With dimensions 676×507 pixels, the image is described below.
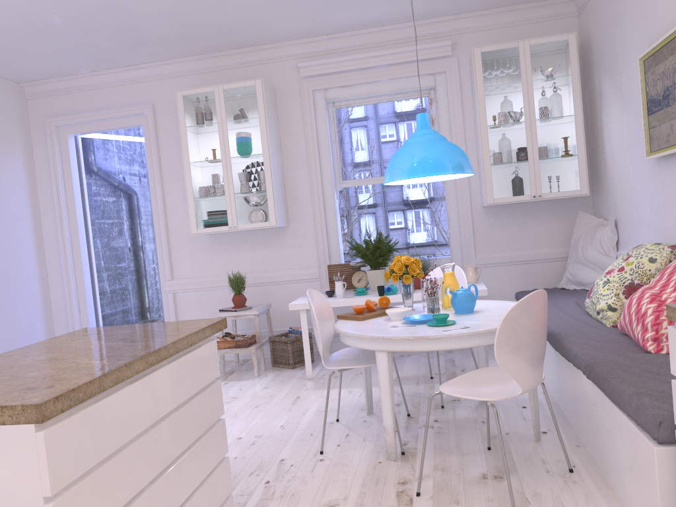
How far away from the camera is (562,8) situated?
504cm

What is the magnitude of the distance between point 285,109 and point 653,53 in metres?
3.18

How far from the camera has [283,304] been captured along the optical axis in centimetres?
562

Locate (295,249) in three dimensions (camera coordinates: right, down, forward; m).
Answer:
(-0.41, -0.04, 5.57)

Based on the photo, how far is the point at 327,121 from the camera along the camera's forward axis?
5.51m

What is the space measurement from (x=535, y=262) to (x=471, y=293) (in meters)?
2.21

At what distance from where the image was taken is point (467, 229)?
5.29 metres

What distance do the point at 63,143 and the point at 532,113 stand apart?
454cm

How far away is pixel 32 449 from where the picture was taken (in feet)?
4.30

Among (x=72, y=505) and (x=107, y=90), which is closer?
(x=72, y=505)

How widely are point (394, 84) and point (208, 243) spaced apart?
2.33 metres

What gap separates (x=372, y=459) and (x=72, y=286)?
13.9 ft

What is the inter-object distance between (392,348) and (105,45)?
3895 millimetres

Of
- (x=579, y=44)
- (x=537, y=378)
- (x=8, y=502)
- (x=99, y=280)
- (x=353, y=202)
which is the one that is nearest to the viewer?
(x=8, y=502)

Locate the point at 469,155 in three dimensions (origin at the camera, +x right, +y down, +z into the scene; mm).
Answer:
(1182, -880, 5254)

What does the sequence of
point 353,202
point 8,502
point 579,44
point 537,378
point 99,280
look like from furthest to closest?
point 353,202 → point 99,280 → point 579,44 → point 537,378 → point 8,502

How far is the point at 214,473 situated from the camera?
7.19ft

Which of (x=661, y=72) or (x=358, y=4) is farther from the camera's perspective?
(x=358, y=4)

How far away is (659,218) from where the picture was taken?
11.9ft

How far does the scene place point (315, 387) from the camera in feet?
14.4

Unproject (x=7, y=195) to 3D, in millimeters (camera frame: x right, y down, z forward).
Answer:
(-3145, -556, 5572)

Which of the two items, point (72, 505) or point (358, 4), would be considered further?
point (358, 4)

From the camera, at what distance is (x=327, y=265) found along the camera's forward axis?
521cm
